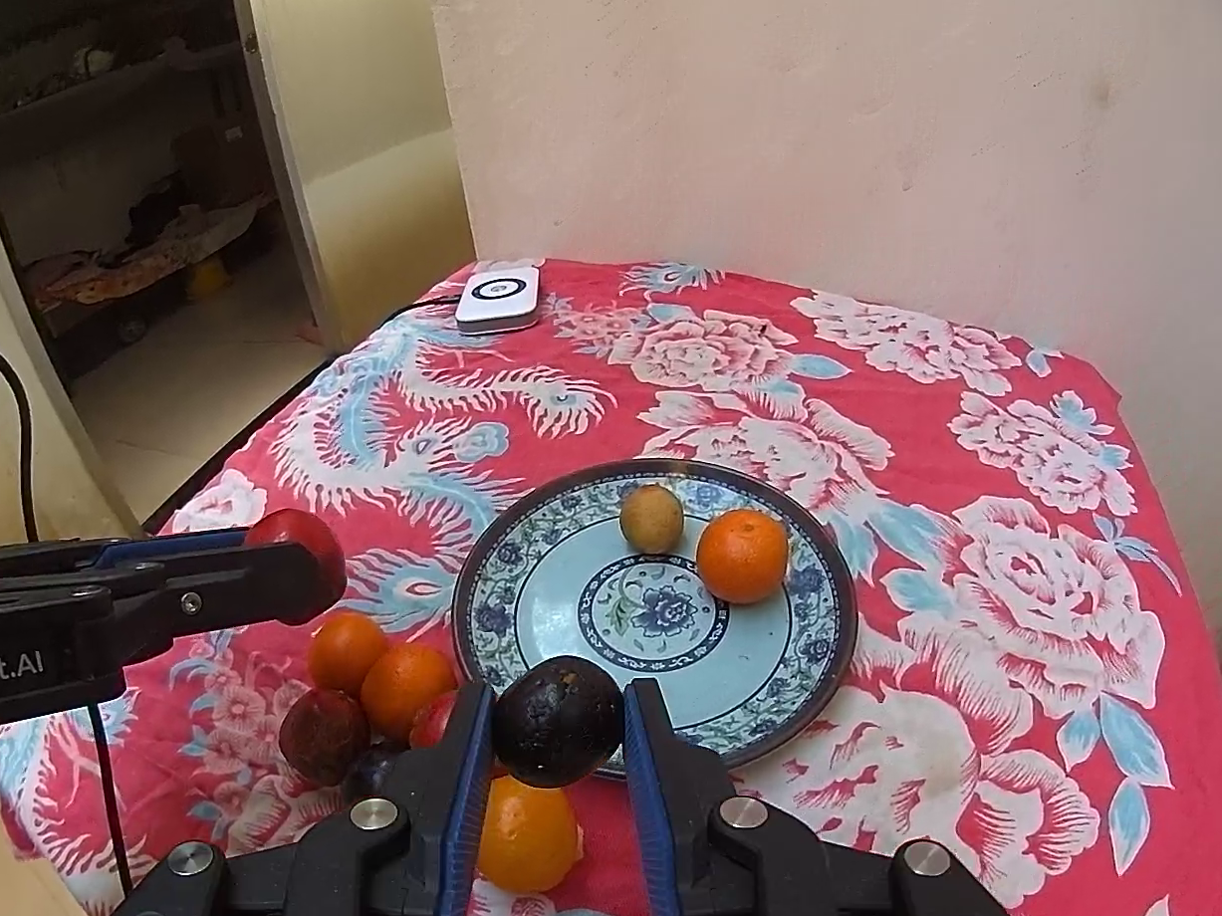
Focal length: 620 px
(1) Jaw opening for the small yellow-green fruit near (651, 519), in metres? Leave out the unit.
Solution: 0.026
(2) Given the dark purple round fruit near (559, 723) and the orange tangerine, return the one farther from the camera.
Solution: orange tangerine
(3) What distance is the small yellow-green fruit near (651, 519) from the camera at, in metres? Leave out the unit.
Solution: 0.237
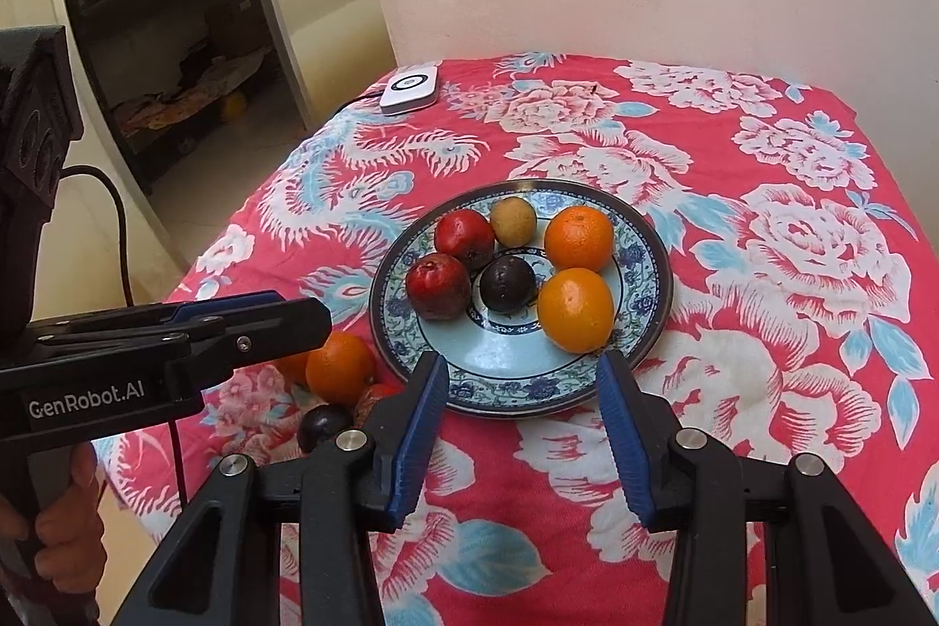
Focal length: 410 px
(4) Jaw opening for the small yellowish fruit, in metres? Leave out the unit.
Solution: 0.024
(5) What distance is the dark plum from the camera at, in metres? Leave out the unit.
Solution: 0.187
